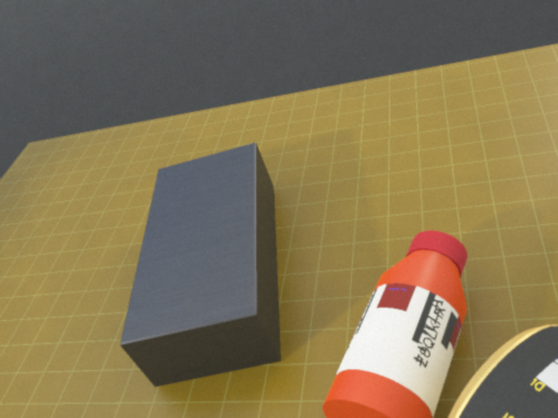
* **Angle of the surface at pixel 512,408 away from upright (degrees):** 67
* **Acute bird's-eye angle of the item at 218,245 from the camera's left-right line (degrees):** 88
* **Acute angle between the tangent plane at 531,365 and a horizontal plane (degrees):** 4
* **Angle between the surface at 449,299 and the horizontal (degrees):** 53
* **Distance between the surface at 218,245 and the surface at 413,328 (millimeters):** 127
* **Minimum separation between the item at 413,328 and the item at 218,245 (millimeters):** 45
